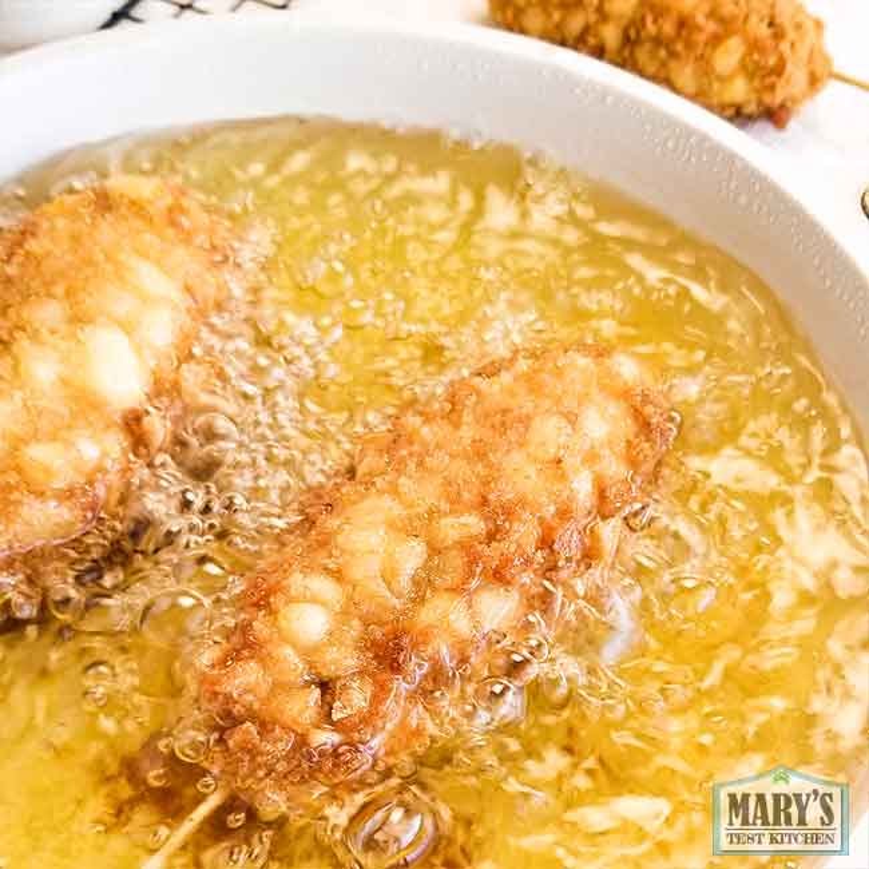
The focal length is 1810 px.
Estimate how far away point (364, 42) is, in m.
0.477
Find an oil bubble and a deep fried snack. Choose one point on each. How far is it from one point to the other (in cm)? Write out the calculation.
Oil bubble: at (392, 832), depth ≈ 36.3 cm
Deep fried snack: at (431, 567), depth ≈ 37.2 cm
Gap across the image ≈ 5.3 cm
Depth gap = 37.2 − 36.3 = 0.9 cm
Straight-line distance = √(gap across the image² + depth gap²) = √(5.3² + 0.9²) = 5.4 cm
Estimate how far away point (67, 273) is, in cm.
41.7
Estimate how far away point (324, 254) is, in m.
0.466
